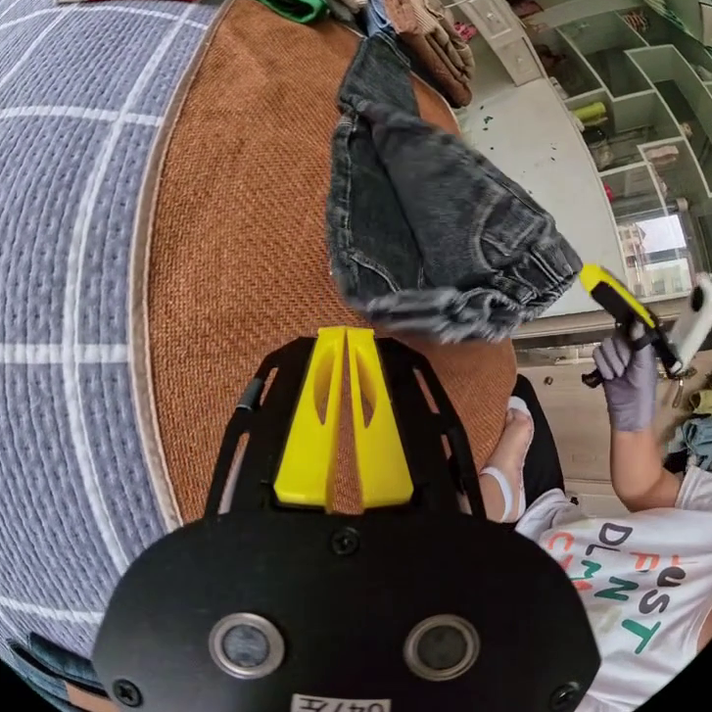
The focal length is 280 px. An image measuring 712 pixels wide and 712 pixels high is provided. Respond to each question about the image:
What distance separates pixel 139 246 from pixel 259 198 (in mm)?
159

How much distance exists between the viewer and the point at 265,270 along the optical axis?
295mm

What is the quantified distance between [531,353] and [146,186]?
7.973ft

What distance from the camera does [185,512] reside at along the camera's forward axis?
0.22 m

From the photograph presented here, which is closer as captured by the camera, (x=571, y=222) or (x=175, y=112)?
(x=175, y=112)

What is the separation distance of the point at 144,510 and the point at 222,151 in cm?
40.8

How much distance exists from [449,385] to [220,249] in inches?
18.33

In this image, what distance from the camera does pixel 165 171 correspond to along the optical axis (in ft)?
0.69

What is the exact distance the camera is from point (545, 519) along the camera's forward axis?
0.63m

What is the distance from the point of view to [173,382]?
0.23m

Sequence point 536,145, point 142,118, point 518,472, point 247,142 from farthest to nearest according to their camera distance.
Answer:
point 536,145, point 518,472, point 247,142, point 142,118

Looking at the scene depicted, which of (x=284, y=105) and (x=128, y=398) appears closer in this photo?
(x=128, y=398)

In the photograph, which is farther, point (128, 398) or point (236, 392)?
point (236, 392)

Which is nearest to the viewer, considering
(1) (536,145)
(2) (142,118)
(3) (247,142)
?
(2) (142,118)

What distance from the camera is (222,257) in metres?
0.26

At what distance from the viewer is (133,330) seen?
19.9 cm

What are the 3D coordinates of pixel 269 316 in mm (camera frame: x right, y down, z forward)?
(-97, -43, 298)

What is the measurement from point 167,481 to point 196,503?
0.123 feet

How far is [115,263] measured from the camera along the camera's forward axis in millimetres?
185

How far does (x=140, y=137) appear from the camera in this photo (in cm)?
18.4

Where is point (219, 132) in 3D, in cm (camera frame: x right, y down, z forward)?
(-17.4, -28.0, 24.9)

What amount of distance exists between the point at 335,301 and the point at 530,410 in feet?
2.45

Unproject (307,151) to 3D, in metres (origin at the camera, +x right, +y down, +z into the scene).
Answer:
(-0.074, -0.310, 0.342)
